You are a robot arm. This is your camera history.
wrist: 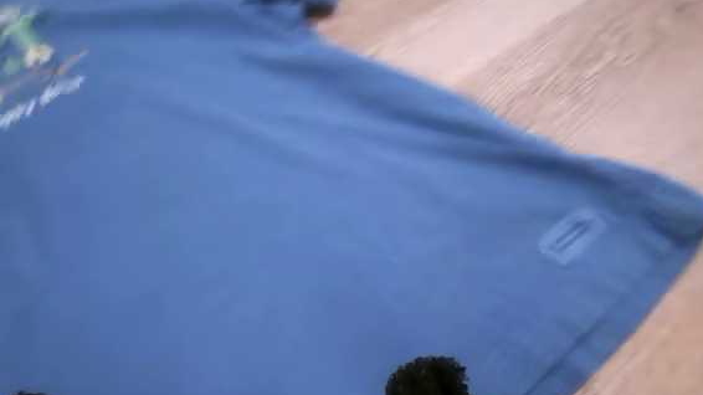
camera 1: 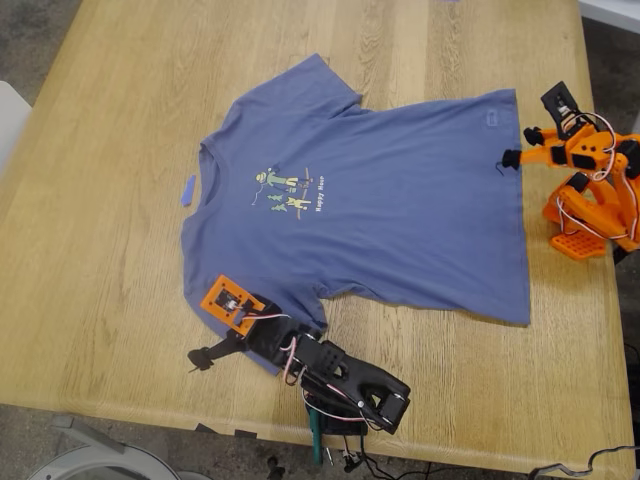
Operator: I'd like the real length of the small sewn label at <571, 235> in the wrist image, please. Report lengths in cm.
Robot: 3.6cm.
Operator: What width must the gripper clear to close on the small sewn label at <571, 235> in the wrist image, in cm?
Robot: 1.9cm.
